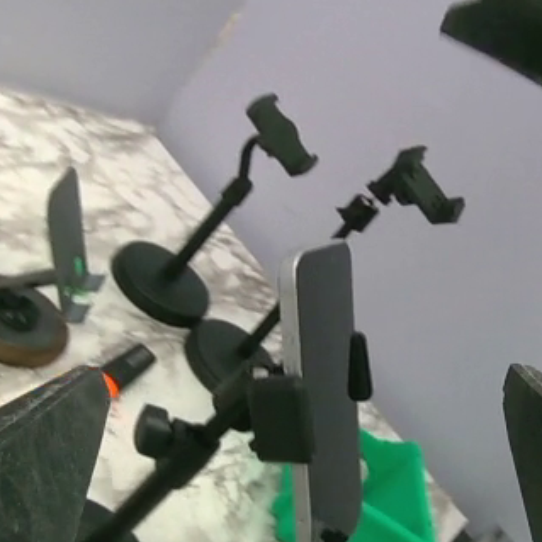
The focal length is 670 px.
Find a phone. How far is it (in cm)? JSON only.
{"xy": [316, 276], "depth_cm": 27.9}
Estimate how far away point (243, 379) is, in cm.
30.1
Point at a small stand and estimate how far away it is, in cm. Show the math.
Location: (157, 281)
Endpoints: (138, 308), (297, 133)
Apparent span = sqrt((297 - 138)^2 + (308 - 133)^2) = 236 px
Physical span: about 22.6 cm
Distance from the camera = focal length * physical span / apparent span = 670 * 22.6 / 236 = 64.2 cm
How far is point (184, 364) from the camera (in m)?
0.632
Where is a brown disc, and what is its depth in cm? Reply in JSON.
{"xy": [21, 349], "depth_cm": 49.0}
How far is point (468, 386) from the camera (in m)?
0.820
